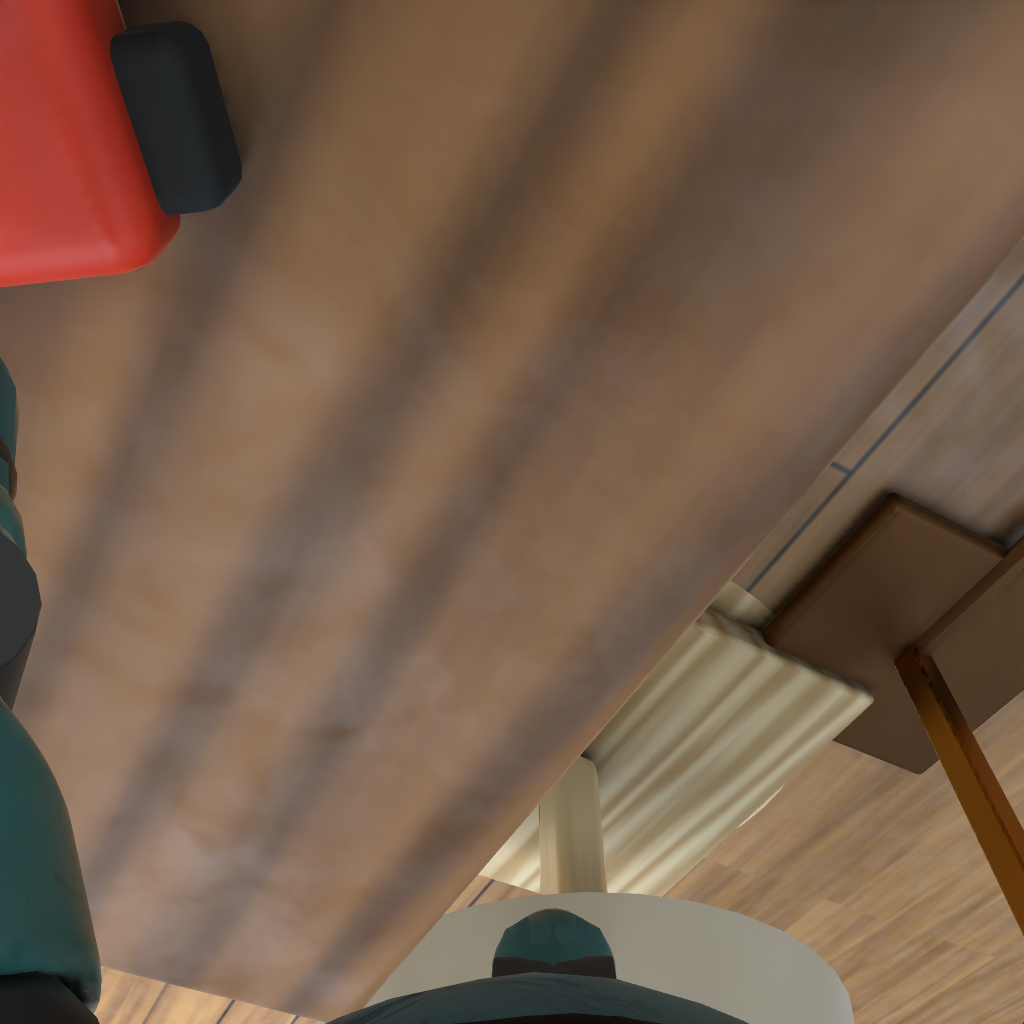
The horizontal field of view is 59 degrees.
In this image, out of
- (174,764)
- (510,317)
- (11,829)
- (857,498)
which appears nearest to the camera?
(11,829)

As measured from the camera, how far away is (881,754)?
4.191 ft

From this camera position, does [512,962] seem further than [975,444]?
No

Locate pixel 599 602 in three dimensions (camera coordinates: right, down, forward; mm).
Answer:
(20, 21, 211)

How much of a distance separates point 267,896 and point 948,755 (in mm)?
955

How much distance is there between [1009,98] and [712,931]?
78.4 centimetres

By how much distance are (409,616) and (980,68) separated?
154mm

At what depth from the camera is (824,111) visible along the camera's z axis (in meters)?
0.150

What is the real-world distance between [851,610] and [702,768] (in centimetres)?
31.6

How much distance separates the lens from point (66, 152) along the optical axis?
129 mm

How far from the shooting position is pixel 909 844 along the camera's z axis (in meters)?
1.446

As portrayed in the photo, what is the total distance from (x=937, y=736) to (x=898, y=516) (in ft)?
0.858

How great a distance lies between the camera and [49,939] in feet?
0.193

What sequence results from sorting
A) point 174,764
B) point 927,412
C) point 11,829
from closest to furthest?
1. point 11,829
2. point 174,764
3. point 927,412

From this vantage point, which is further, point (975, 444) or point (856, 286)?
point (975, 444)

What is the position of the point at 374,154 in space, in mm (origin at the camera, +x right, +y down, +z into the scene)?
(-23, -61, 154)

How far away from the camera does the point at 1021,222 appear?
16.1 cm

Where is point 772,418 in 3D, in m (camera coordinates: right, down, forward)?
(0.052, -0.019, 0.183)

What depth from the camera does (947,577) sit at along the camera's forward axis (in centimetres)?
109.2

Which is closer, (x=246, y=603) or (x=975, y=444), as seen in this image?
(x=246, y=603)

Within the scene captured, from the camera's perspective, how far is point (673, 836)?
135.6 cm

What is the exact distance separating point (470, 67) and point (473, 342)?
48 mm

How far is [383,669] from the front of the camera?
0.224 meters
